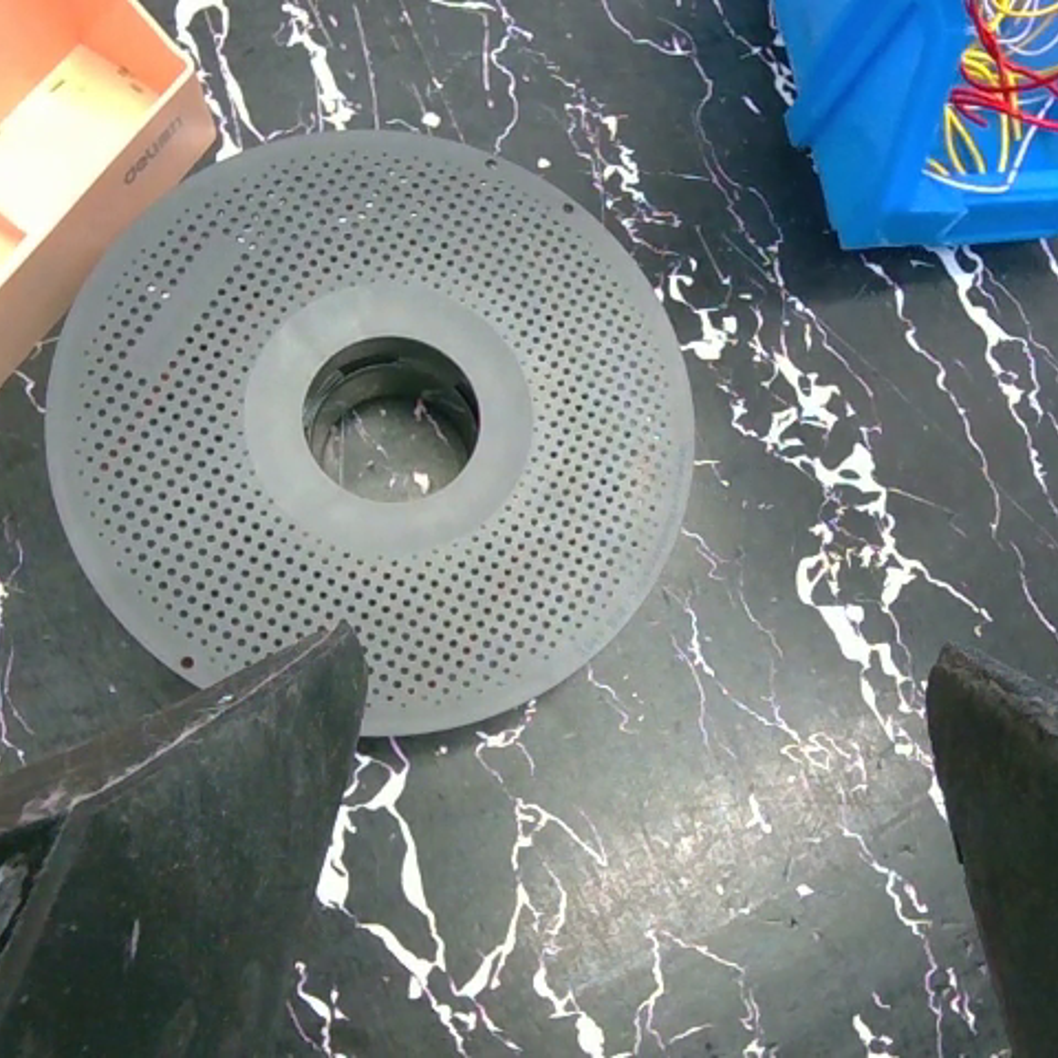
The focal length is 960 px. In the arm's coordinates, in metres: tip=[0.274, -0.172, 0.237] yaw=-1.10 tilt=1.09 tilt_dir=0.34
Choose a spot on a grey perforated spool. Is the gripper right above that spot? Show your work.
Grey perforated spool: at (349, 241)
Spot straight below the gripper: (518, 690)
Error right in the picture: about -0.059 m
Error up in the picture: about 0.144 m
Picture right, in the arm's axes = (cos(yaw), sin(yaw)) = (cos(-1.10), sin(-1.10)) = (0.454, -0.891)
Picture up, in the arm's axes = (-sin(yaw), cos(yaw)) = (0.891, 0.454)
Move = error right * picture right + error up * picture up = -0.059 * (0.454, -0.891) + 0.144 * (0.891, 0.454) = (0.102, 0.118) m
Goal = tip + move = (0.274, -0.172) + (0.102, 0.118) = (0.376, -0.054) m
Length of the move = sqrt(0.102^2 + 0.118^2) = 0.156 m
Lined up (within 0.02 m)? 0.156 >= 0.02, so no
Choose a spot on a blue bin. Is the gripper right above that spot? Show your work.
Blue bin: at (873, 49)
Spot straight below the gripper: (518, 690)
Error right in the picture: about 0.119 m
Error up in the picture: about 0.234 m
Picture right, in the arm's axes = (cos(yaw), sin(yaw)) = (cos(-1.10), sin(-1.10)) = (0.454, -0.891)
Picture up, in the arm's axes = (-sin(yaw), cos(yaw)) = (0.891, 0.454)
Move = error right * picture right + error up * picture up = 0.119 * (0.454, -0.891) + 0.234 * (0.891, 0.454) = (0.263, 0.000) m
Goal = tip + move = (0.274, -0.172) + (0.263, 0.000) = (0.537, -0.172) m
Length of the move = sqrt(0.263^2 + 0.000^2) = 0.263 m
Lined up (within 0.02 m)? 0.263 >= 0.02, so no
